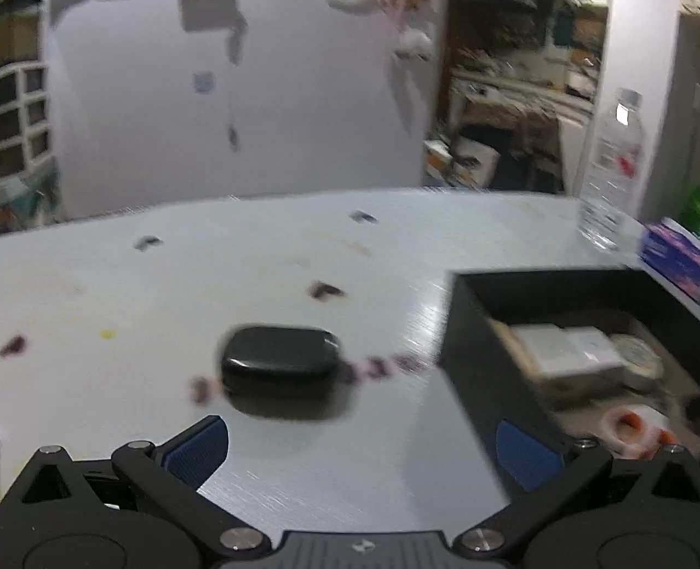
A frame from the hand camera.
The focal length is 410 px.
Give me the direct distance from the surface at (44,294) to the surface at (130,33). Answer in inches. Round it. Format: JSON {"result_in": 35}
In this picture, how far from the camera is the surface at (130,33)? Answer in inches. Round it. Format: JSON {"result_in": 33}
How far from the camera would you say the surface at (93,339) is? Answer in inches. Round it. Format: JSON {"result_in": 11}
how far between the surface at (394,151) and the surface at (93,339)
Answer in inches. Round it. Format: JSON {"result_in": 43}
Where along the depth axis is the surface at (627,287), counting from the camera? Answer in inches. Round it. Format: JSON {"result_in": 12}
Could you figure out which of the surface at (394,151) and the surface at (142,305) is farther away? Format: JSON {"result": "surface at (394,151)"}
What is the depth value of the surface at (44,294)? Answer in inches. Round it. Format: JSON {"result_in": 13}
